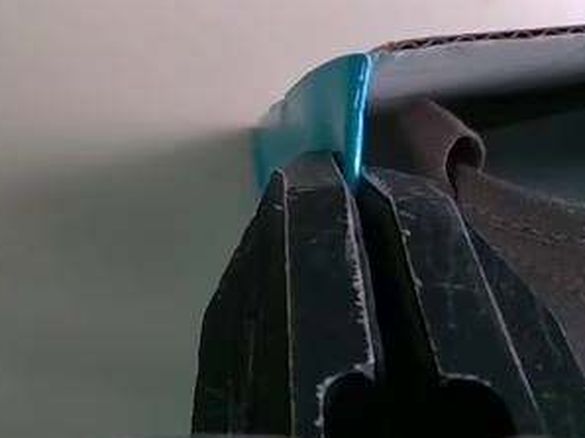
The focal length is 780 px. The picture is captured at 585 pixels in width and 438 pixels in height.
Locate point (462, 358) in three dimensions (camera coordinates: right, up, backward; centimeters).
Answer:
(1.4, -1.1, -6.3)

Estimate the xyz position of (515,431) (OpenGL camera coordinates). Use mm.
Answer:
(17, -16, -59)

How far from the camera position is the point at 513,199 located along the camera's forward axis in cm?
10.8

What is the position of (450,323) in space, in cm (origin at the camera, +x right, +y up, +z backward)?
(1.3, -0.9, -6.6)

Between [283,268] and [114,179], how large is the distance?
8.8cm

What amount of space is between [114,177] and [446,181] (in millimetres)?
74

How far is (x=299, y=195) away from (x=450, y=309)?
21mm

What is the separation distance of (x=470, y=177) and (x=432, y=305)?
4.4 cm

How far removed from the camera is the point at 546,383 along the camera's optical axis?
6.4 cm

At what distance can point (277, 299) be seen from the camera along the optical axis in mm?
69

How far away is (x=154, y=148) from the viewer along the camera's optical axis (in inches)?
6.14

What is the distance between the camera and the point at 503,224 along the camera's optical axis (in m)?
0.108

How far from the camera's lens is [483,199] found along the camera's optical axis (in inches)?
4.23

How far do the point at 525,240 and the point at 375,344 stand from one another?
0.051m

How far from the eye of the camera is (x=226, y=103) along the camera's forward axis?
6.46 inches

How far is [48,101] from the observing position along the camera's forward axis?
0.148m

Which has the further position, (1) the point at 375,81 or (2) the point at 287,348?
(1) the point at 375,81

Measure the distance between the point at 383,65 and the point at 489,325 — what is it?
0.145 feet

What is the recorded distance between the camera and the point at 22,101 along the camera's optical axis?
5.76 inches
